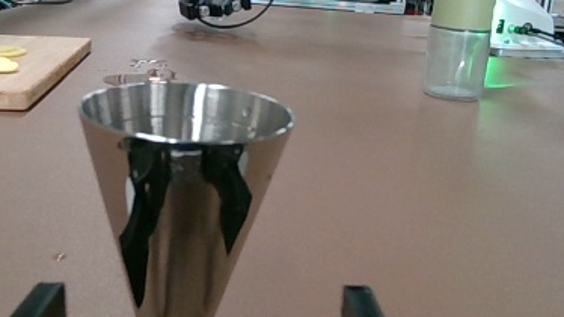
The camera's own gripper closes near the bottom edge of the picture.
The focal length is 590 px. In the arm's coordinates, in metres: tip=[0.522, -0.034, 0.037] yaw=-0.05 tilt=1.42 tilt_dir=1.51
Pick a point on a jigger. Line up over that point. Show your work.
Jigger: at (184, 153)
Where the gripper would land: (205, 304)
Offset right in the picture ~ -0.004 m
Offset up in the picture ~ -0.044 m (measured parallel to the ground, though from here the point appears above the landing spot)
Picture right, in the arm's axes = (cos(yaw), sin(yaw)) = (cos(-0.05), sin(-0.05)) = (0.999, -0.050)
Picture up, in the arm's axes = (-sin(yaw), cos(yaw)) = (0.050, 0.999)
Move = offset right * picture right + offset up * picture up = -0.004 * (0.999, -0.050) + (-0.044) * (0.050, 0.999) = (-0.006, -0.044) m
Target = tip + move = (0.522, -0.034) + (-0.006, -0.044) = (0.516, -0.078) m
Distance to move = sqrt((-0.006)**2 + (-0.044)**2) = 0.044 m
Lined up already (within 0.02 m)? 0.044 >= 0.02, so no
